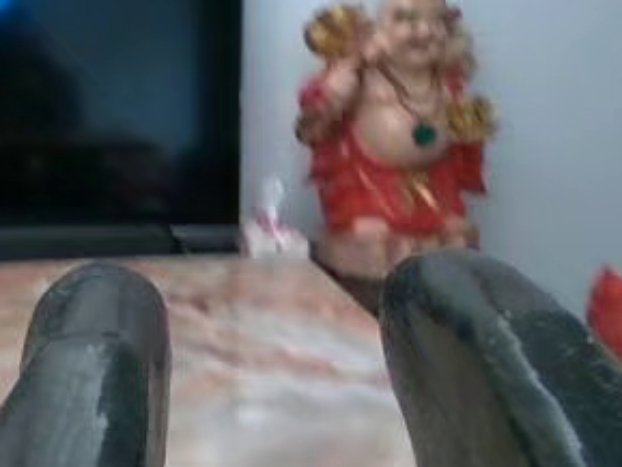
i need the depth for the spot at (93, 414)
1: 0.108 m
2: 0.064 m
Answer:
2
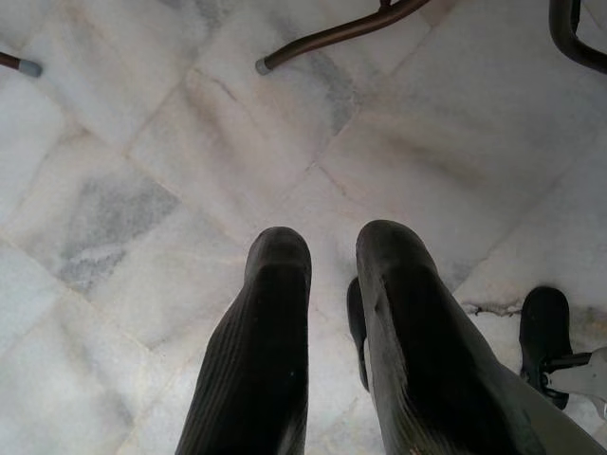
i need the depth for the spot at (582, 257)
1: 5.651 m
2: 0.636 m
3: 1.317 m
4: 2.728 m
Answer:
2
